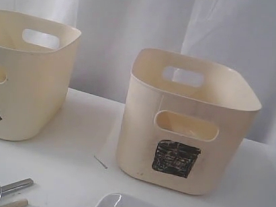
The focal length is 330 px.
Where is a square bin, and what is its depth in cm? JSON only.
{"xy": [184, 124], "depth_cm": 44.7}
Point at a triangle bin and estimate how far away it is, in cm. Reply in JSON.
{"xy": [4, 79], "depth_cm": 47.6}
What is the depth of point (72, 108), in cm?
68.8
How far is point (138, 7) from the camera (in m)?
0.690
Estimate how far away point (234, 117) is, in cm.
38.6
